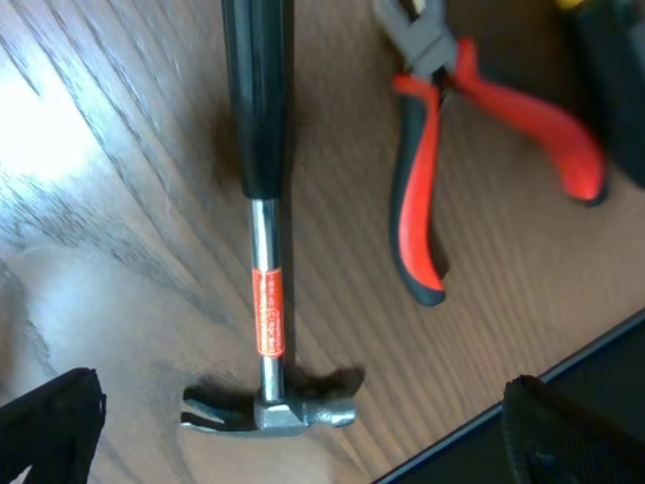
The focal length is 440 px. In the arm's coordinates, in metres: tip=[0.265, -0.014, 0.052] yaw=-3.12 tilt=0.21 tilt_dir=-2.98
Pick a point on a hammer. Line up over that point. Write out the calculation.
Hammer: pixel (277, 414)
Spot straight below the gripper: (269, 279)
Error right in the image ≈ 0.001 m
Error up in the image ≈ -0.058 m
Image right, in the arm's axes = (cos(yaw), sin(yaw)) = (cos(-3.12), sin(-3.12)) = (-1.000, -0.022)
Image up, in the arm's axes = (-sin(yaw), cos(yaw)) = (0.022, -1.000)
Move = error right · image right + error up · image up = 0.001 · (-1.000, -0.022) + (-0.058) · (0.022, -1.000) = (-0.002, 0.058) m
New position = tip + move = (0.265, -0.014) + (-0.002, 0.058) = (0.263, 0.044) m
Distance to move = √((-0.002)² + 0.058²) = 0.058 m
Already lined up (within 0.02 m)? 0.058 ≥ 0.02, so no
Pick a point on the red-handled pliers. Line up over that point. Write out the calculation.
Red-handled pliers: pixel (438, 55)
Spot straight below the gripper: (269, 279)
Error right in the image ≈ 0.051 m
Error up in the image ≈ 0.067 m
Image right, in the arm's axes = (cos(yaw), sin(yaw)) = (cos(-3.12), sin(-3.12)) = (-1.000, -0.022)
Image up, in the arm's axes = (-sin(yaw), cos(yaw)) = (0.022, -1.000)
Move = error right · image right + error up · image up = 0.051 · (-1.000, -0.022) + 0.067 · (0.022, -1.000) = (-0.050, -0.068) m
New position = tip + move = (0.265, -0.014) + (-0.050, -0.068) = (0.215, -0.082) m
Distance to move = √((-0.050)² + (-0.068)²) = 0.084 m
Already lined up (within 0.02 m)? 0.084 ≥ 0.02, so no
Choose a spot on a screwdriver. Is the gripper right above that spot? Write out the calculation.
Screwdriver: pixel (638, 125)
Spot straight below the gripper: (269, 279)
Error right in the image ≈ 0.118 m
Error up in the image ≈ 0.047 m
Image right, in the arm's axes = (cos(yaw), sin(yaw)) = (cos(-3.12), sin(-3.12)) = (-1.000, -0.022)
Image up, in the arm's axes = (-sin(yaw), cos(yaw)) = (0.022, -1.000)
Move = error right · image right + error up · image up = 0.118 · (-1.000, -0.022) + 0.047 · (0.022, -1.000) = (-0.117, -0.050) m
New position = tip + move = (0.265, -0.014) + (-0.117, -0.050) = (0.148, -0.064) m
Distance to move = √((-0.117)² + (-0.050)²) = 0.127 m
Lined up (within 0.02 m)? 0.127 ≥ 0.02, so no
